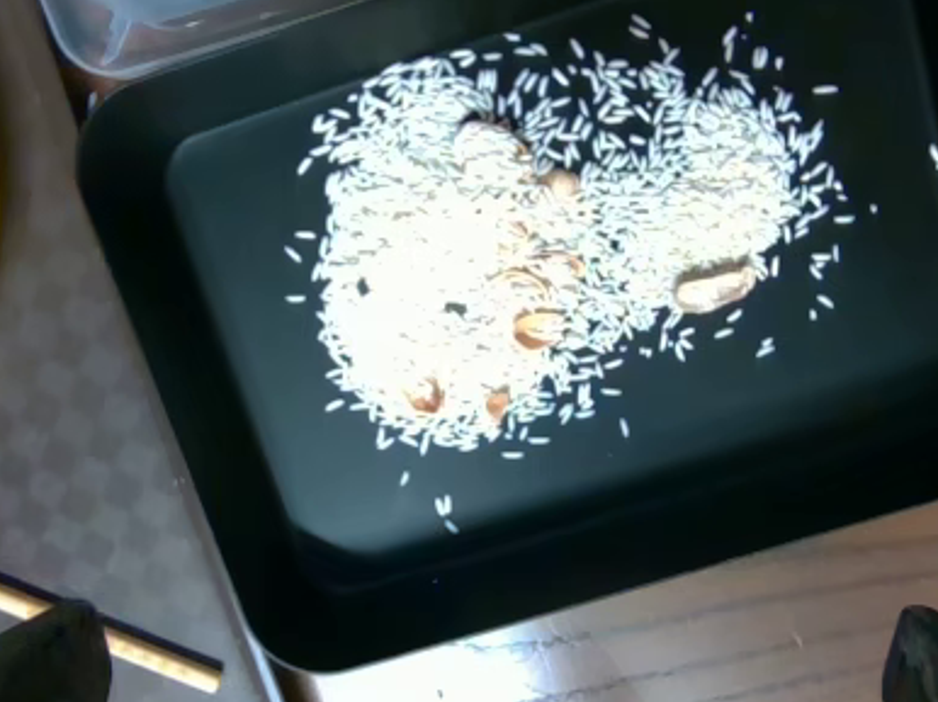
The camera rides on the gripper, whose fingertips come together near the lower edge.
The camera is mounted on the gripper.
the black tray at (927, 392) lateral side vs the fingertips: Right
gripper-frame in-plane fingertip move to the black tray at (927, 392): 152 millimeters to the right, then 44 millimeters down
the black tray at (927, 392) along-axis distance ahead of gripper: 176 millimeters
